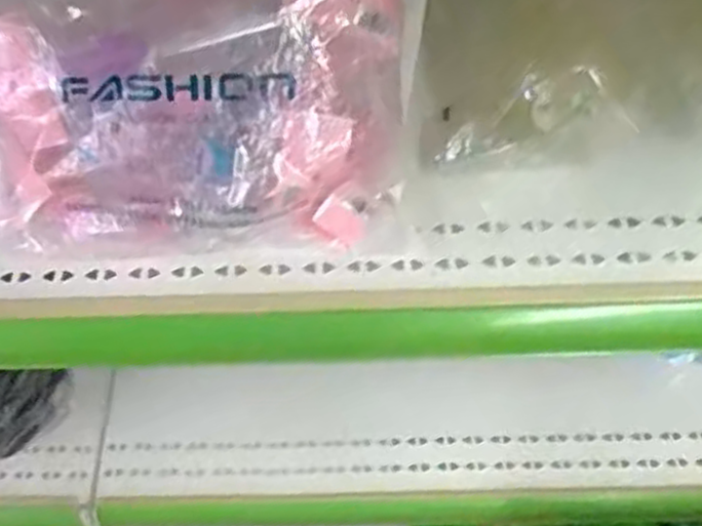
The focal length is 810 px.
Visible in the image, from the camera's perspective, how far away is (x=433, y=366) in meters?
0.74

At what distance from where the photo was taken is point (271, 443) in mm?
746

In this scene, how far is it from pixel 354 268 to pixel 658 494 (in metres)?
0.42

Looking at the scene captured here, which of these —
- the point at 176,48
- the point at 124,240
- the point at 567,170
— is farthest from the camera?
the point at 567,170

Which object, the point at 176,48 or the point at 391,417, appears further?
the point at 391,417

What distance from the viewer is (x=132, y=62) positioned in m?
0.41

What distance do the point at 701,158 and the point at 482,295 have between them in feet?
0.58

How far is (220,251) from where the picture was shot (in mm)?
455

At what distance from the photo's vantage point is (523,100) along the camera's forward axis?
46.9 centimetres

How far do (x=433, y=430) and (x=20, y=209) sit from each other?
0.43 m

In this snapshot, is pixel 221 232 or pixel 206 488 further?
pixel 206 488

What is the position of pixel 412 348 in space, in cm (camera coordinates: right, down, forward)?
(3.4, 4.8, 45.6)

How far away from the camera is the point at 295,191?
439mm

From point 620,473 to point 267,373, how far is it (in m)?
0.33

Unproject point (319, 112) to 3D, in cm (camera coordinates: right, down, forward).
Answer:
(-1.7, -7.9, 42.8)

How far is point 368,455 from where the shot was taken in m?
0.74

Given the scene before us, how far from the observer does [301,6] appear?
0.41 meters

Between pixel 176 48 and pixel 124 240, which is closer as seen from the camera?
pixel 176 48

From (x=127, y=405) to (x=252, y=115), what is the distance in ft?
1.42

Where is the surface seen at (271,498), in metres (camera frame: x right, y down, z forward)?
(-0.071, 0.211, 0.720)

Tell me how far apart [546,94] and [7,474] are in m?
0.58

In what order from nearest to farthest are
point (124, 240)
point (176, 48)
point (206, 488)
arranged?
point (176, 48) < point (124, 240) < point (206, 488)

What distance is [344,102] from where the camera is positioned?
42.9cm
